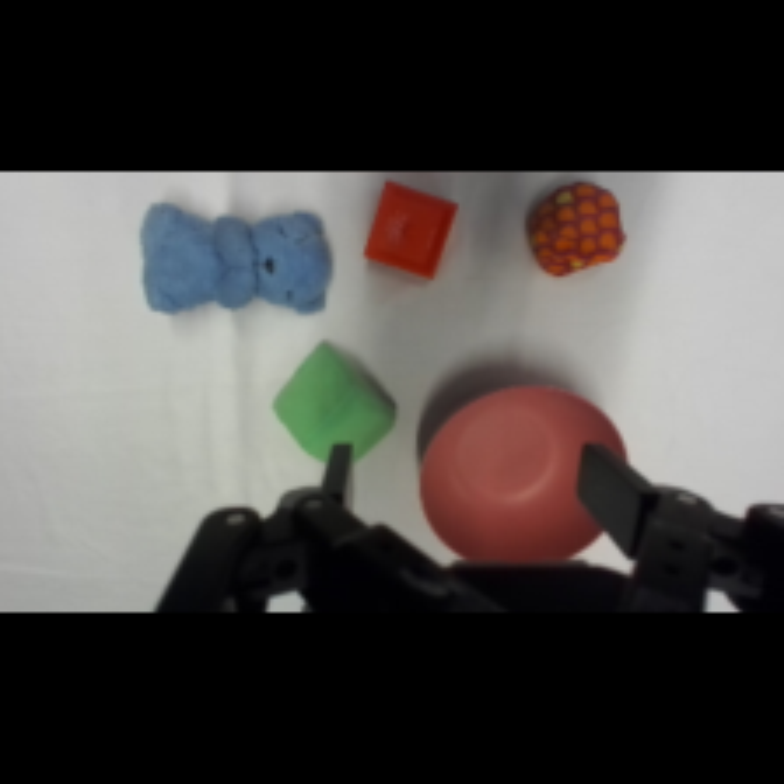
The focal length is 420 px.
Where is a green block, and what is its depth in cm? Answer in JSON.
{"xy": [334, 397], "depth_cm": 36.1}
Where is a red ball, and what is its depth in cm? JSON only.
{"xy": [575, 229], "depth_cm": 31.0}
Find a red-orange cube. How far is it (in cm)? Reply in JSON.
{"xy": [411, 229], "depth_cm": 31.3}
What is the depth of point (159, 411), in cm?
40.6
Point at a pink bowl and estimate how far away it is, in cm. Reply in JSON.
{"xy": [519, 477], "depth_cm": 41.5}
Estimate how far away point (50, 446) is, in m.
0.417
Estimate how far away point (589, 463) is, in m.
0.142
